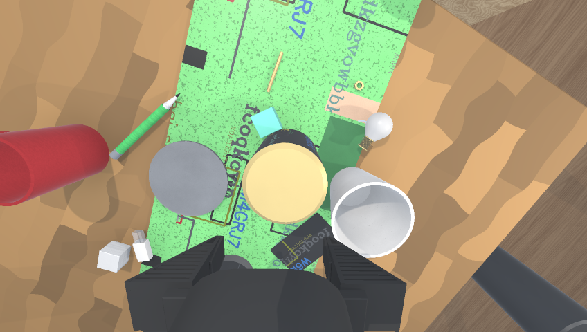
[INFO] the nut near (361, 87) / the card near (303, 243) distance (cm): 21.5
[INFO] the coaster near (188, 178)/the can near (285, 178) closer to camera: can
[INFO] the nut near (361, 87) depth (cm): 30.2
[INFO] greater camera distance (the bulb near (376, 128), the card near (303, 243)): card
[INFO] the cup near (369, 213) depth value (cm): 31.4
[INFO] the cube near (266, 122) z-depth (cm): 29.1
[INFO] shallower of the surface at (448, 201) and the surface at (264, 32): surface at (264, 32)
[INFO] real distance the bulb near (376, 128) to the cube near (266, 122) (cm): 12.3
